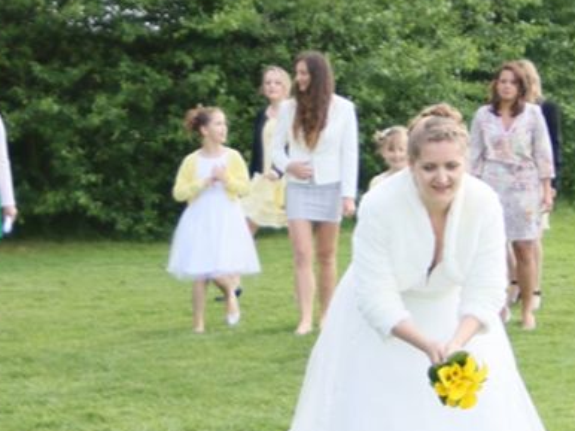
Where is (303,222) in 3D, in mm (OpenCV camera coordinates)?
(122, 58, 12781)

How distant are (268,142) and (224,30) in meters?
6.33

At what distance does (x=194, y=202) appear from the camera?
44.3 ft

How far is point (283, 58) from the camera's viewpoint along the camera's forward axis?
72.1 feet

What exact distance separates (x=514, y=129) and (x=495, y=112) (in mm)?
235

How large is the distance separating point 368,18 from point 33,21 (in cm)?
448

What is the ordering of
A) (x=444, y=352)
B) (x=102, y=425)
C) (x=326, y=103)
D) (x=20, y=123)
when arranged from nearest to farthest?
(x=444, y=352) < (x=102, y=425) < (x=326, y=103) < (x=20, y=123)

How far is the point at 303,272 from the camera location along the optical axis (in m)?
12.9

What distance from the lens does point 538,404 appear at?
1010cm

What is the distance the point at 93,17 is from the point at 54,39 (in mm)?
727

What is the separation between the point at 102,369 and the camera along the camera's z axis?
11740 millimetres

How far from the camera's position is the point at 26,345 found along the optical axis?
1302cm

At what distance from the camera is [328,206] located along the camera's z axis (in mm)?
12778

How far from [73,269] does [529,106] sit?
297 inches

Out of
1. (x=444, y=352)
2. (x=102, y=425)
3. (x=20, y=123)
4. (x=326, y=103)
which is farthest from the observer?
(x=20, y=123)

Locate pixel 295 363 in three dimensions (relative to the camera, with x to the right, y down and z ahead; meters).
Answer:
(0.06, 1.05, 11.66)

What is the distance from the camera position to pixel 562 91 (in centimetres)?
2625

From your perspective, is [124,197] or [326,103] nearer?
[326,103]

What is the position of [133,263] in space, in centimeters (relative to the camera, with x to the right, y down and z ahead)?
(-183, 56, 1951)

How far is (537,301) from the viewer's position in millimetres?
14065

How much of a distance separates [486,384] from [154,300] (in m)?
9.26

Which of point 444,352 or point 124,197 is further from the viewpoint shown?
point 124,197

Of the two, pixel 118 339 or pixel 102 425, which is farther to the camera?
pixel 118 339
